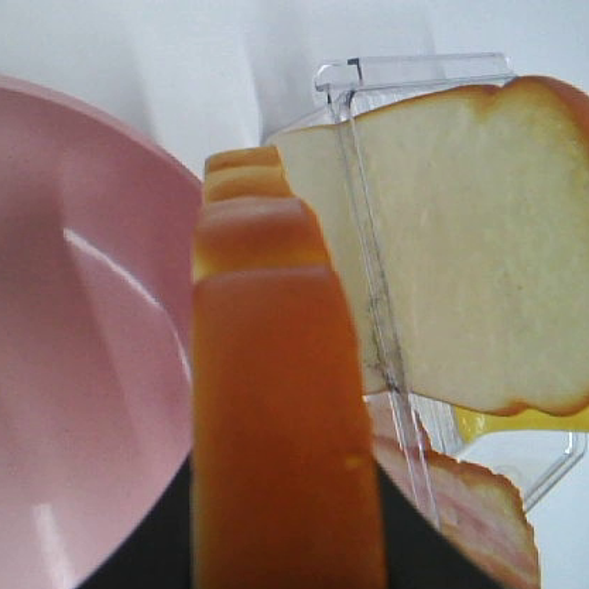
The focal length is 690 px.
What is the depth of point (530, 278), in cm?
19.8
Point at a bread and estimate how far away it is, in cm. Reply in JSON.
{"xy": [506, 204], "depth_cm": 19.9}
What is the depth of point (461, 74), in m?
0.38
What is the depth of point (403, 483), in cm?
26.1
